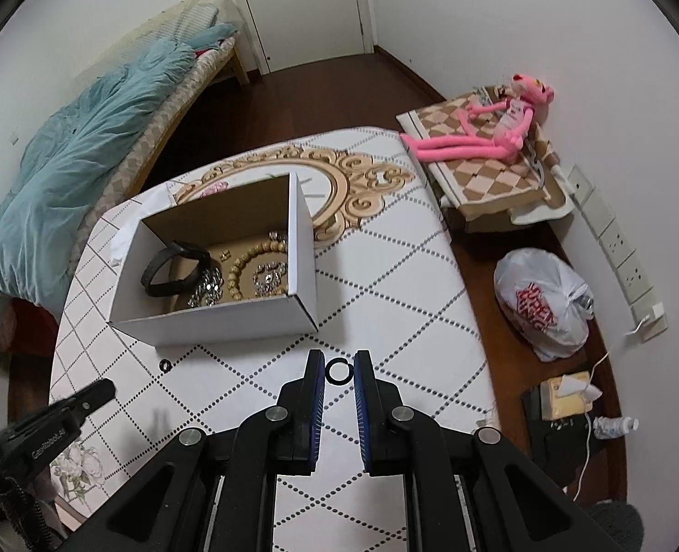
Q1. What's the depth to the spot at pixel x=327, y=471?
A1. 0.168 metres

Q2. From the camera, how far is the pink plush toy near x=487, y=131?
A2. 0.670 metres

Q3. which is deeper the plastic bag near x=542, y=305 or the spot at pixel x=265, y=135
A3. the spot at pixel x=265, y=135

